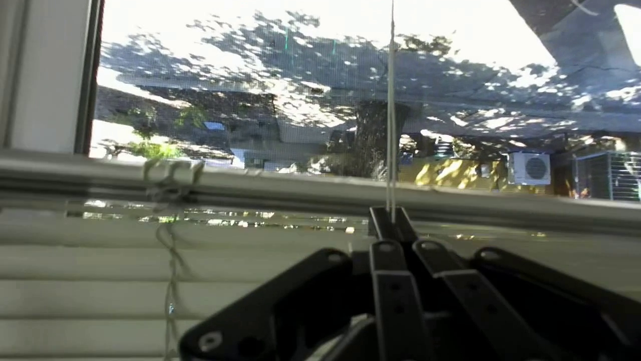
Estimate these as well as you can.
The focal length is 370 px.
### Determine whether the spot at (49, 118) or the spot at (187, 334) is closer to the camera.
The spot at (187, 334)

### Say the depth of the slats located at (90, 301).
18.8 centimeters

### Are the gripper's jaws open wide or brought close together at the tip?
They are brought close together at the tip.

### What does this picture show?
A black gripper is in front of a window with pale blinds, and a sunlit outdoor area can be seen through the glass.

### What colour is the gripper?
The gripper is black.

